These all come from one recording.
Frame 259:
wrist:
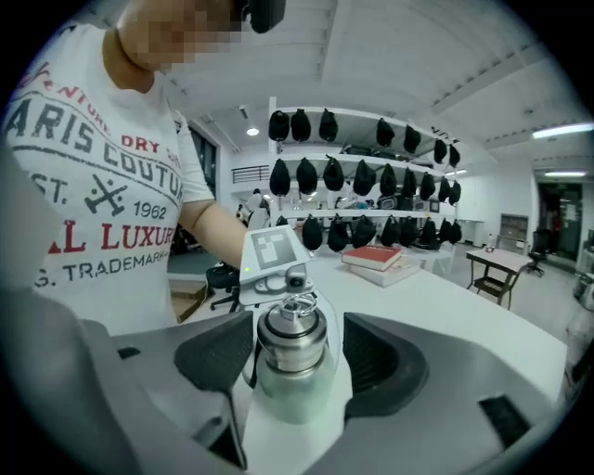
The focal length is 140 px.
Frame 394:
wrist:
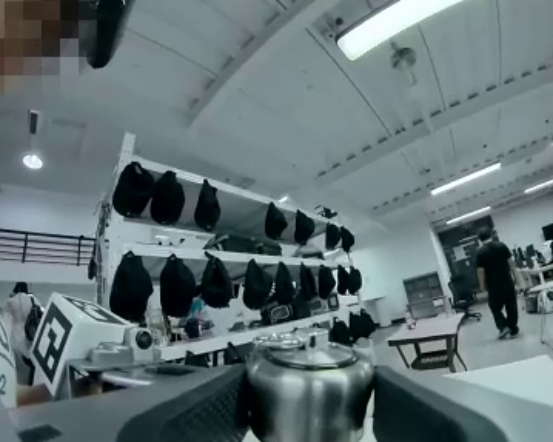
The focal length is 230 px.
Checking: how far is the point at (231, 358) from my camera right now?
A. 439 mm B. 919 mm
B. 919 mm
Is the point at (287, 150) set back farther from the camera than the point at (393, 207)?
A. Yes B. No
B. No
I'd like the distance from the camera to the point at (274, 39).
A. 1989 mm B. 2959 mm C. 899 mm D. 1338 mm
D. 1338 mm
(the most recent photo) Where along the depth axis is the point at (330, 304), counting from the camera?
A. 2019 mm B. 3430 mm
A. 2019 mm
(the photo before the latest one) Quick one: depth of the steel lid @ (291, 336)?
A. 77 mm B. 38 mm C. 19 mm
A. 77 mm
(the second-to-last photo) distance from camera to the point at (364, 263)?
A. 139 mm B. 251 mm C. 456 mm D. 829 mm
C. 456 mm
